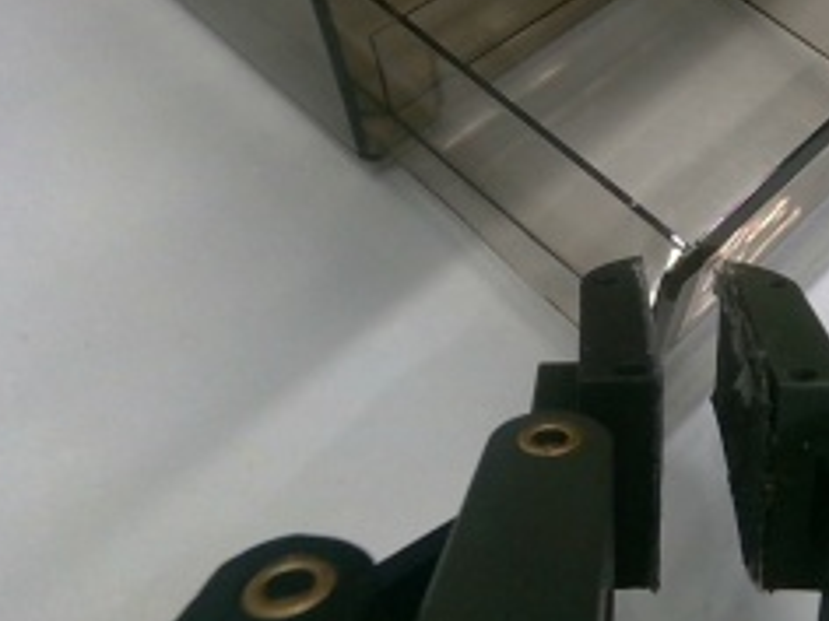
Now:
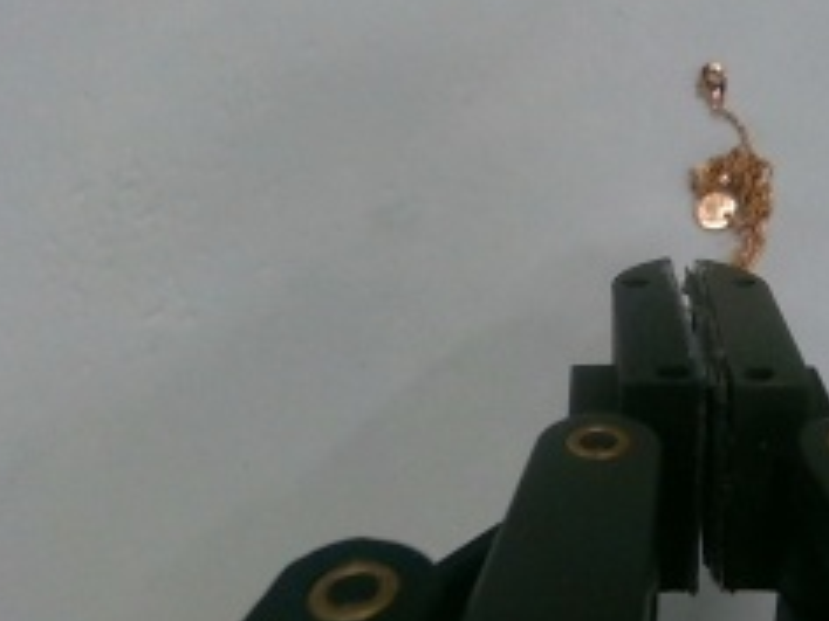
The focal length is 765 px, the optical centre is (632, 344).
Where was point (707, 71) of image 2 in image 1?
out of view
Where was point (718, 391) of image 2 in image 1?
on the gripper
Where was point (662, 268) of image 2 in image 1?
moved
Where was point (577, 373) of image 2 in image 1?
on the gripper
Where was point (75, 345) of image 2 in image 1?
out of view
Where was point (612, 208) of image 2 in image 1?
out of view
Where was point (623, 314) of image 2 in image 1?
on the gripper
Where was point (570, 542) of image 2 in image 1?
on the gripper
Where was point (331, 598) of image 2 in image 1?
on the gripper
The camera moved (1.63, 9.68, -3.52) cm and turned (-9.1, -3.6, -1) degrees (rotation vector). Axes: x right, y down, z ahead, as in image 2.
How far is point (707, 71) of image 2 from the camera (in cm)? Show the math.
In image 1: out of view, so can't triangulate
Depth ≈ 14.1 cm
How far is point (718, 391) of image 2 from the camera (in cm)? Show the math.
In image 1: it moves with the camera, so can't triangulate
Depth ≈ 8.5 cm
